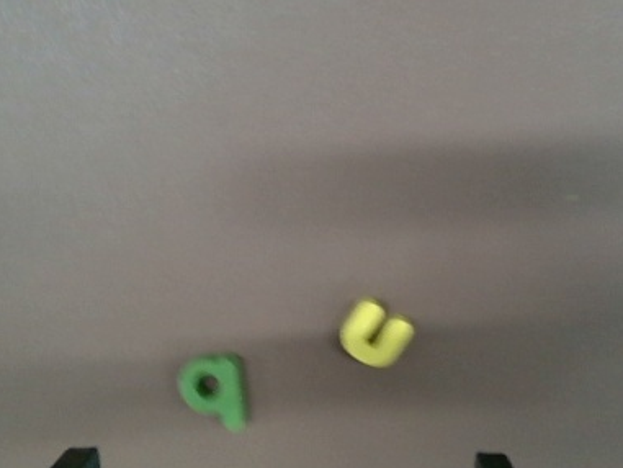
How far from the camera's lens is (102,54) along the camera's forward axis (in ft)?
0.80

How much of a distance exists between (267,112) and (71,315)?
0.12m

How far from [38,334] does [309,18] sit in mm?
170

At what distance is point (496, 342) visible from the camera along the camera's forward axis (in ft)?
0.87

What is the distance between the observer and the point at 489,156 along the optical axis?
24.7 cm

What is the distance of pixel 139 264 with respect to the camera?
260 millimetres

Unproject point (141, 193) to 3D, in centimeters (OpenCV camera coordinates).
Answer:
(-6.7, -1.6, 25.4)

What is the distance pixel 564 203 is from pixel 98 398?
0.21 m

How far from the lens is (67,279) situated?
0.861 ft

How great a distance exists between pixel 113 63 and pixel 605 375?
0.24 metres

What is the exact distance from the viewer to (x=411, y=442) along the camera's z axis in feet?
0.90

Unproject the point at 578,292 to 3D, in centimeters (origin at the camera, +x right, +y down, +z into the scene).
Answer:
(11.1, 2.4, 25.8)

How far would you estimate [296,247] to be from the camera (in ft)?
0.84

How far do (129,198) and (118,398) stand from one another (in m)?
0.09

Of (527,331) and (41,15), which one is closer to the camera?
(41,15)

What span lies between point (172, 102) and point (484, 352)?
163 mm

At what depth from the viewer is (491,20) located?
236mm

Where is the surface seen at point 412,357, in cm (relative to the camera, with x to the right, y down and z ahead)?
(4.3, 5.2, 26.6)

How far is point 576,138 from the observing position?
0.24 metres

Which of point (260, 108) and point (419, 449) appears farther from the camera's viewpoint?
point (419, 449)

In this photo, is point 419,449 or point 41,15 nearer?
point 41,15
